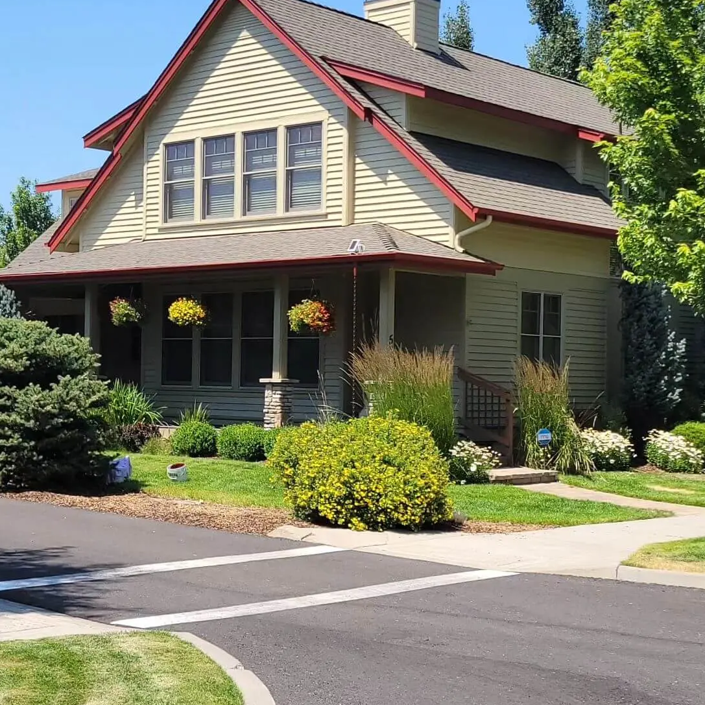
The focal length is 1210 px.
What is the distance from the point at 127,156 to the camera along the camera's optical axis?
2514cm

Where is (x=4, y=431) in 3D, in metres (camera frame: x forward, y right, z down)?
(16.24, -4.68, 1.07)

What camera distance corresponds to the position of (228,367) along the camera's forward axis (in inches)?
921

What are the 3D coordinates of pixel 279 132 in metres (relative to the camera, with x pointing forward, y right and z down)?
(22.55, -1.36, -4.08)

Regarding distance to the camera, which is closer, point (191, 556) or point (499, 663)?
point (499, 663)

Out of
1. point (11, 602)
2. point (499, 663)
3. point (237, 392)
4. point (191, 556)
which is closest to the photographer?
point (499, 663)

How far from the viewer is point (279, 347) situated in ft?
67.8

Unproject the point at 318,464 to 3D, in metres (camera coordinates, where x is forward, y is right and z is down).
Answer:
(14.31, -0.41, 1.33)

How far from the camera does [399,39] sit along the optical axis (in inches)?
1003

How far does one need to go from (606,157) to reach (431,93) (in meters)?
7.38

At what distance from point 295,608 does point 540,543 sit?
4439 mm

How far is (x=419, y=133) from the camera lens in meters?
21.8

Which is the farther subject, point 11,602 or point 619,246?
point 619,246

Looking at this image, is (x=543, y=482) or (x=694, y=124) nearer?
(x=694, y=124)

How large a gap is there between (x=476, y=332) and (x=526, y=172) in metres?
3.85

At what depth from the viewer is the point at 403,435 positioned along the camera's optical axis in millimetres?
14633

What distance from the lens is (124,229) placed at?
25.3 meters

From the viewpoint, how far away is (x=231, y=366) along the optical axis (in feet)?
76.5

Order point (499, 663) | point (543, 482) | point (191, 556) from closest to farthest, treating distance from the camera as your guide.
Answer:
1. point (499, 663)
2. point (191, 556)
3. point (543, 482)

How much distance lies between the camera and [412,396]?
55.9ft

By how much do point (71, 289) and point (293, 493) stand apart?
13398 millimetres

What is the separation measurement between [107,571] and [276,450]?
422 cm

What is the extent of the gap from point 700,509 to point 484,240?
20.5 feet
